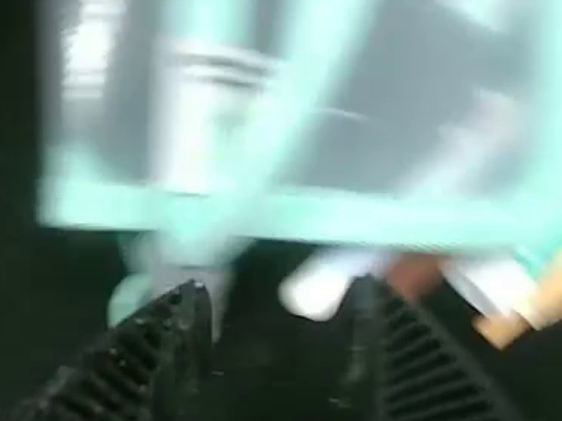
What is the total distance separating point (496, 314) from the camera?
17.7 cm

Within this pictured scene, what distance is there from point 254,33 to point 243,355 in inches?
3.22

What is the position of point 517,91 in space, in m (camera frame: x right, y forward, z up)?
(0.063, 0.184, 0.032)

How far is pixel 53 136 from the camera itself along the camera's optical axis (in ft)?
0.538

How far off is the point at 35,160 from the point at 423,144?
0.323 ft

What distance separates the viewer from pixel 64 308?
0.169 metres

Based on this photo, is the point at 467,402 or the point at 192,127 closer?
the point at 467,402

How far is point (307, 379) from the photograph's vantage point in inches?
7.25

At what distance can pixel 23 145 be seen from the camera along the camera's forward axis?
0.163m

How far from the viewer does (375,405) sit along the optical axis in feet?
0.320

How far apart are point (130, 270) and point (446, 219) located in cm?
8.1

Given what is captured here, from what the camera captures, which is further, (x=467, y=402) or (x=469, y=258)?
(x=469, y=258)

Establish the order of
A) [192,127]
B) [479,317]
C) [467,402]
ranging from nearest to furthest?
[467,402]
[192,127]
[479,317]

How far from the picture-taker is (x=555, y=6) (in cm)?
18.3

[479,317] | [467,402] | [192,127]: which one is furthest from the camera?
[479,317]

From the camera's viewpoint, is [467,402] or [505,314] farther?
[505,314]

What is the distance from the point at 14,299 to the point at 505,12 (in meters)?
0.145

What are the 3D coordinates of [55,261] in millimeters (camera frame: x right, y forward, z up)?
(-55, 167, -13)

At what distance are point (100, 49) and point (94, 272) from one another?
54 millimetres

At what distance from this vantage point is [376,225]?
0.560ft

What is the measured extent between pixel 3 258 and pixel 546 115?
14.3 cm

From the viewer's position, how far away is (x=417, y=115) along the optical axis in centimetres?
18.1

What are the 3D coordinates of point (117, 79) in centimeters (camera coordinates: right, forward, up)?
(-4.0, 16.5, 3.2)
